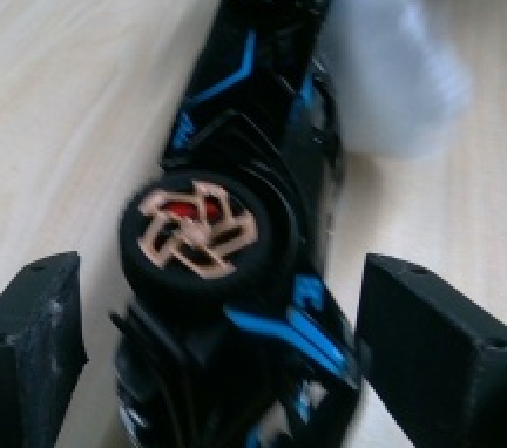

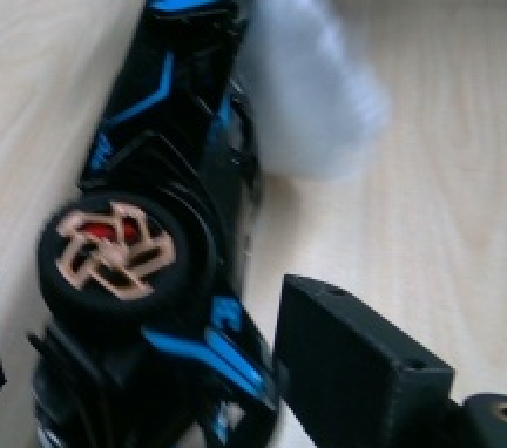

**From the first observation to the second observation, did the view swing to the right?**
Yes

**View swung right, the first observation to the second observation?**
Yes

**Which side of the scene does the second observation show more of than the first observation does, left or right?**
Right

